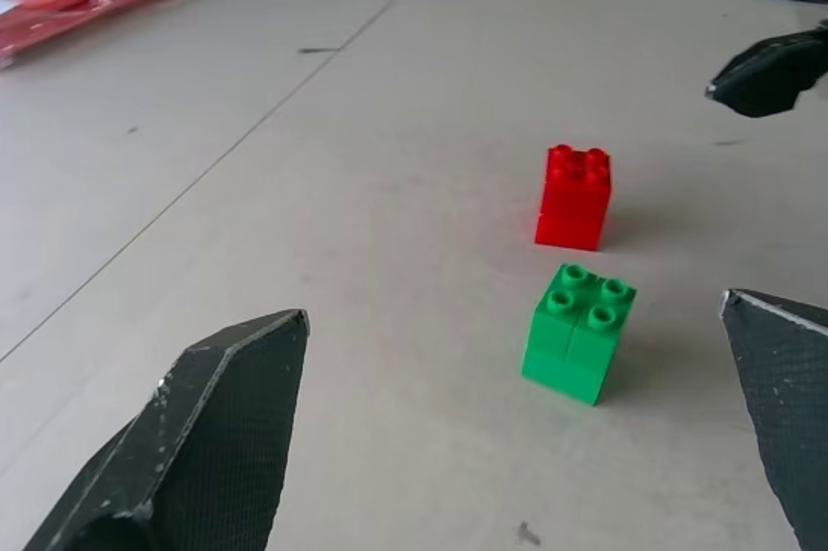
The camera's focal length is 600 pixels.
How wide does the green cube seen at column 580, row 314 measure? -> 3.1 centimetres
